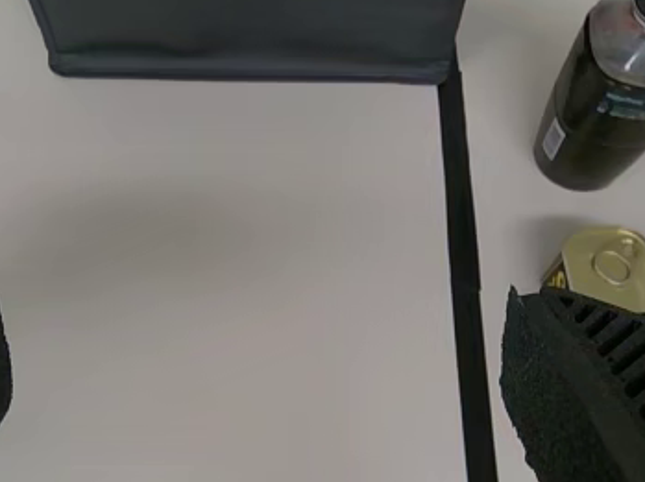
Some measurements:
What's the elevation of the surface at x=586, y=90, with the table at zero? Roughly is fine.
Its height is 10cm.

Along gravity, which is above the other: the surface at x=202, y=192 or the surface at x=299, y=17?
It's the surface at x=299, y=17.

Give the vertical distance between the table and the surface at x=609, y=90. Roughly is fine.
It's 11cm up.

